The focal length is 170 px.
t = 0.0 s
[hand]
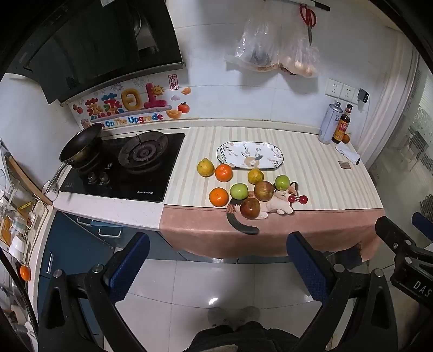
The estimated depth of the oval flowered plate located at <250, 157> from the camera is 678 mm.
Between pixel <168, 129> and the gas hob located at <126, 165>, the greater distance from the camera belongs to pixel <168, 129>.
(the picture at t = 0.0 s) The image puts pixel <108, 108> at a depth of 736 mm.
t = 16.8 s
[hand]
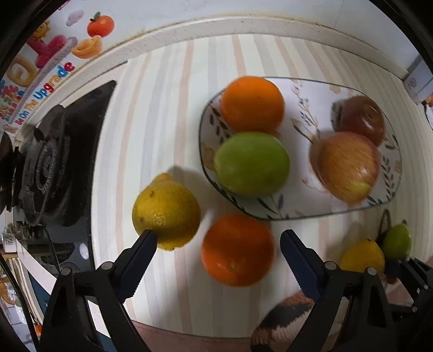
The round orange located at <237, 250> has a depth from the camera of 112 mm.
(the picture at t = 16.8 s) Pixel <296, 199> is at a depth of 149 mm.
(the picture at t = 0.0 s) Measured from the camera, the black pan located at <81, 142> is 733 mm away.
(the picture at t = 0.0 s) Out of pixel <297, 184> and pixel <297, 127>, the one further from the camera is pixel <297, 127>.
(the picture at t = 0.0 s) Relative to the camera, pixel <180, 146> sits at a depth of 752 mm.
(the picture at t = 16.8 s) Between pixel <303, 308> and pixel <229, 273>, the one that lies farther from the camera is pixel <303, 308>.
